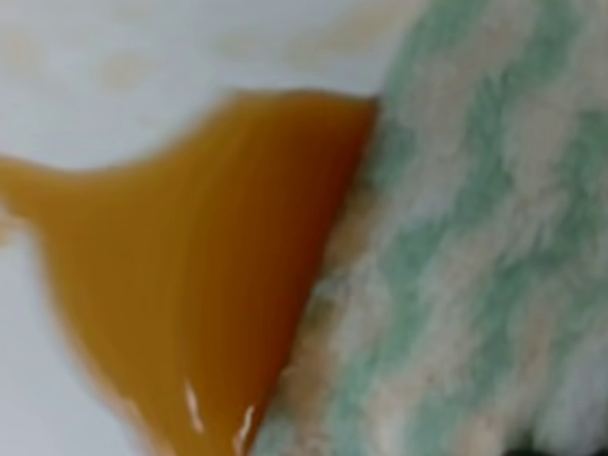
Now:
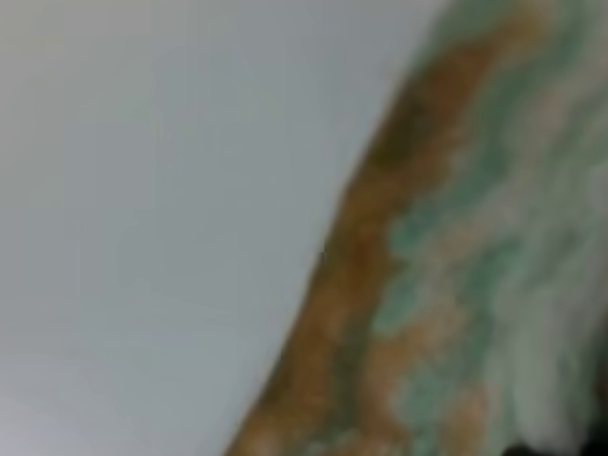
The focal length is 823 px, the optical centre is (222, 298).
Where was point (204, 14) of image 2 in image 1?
out of view
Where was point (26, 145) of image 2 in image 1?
out of view
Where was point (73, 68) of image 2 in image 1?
out of view
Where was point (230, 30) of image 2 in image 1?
out of view
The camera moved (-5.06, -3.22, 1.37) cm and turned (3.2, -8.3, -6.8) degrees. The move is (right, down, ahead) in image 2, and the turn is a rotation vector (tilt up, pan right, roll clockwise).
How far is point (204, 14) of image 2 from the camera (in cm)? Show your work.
In image 1: out of view, so can't triangulate
Depth by eye ≈ 17.2 cm
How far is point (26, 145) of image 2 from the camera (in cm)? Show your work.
In image 1: out of view, so can't triangulate
Depth by eye ≈ 18.6 cm
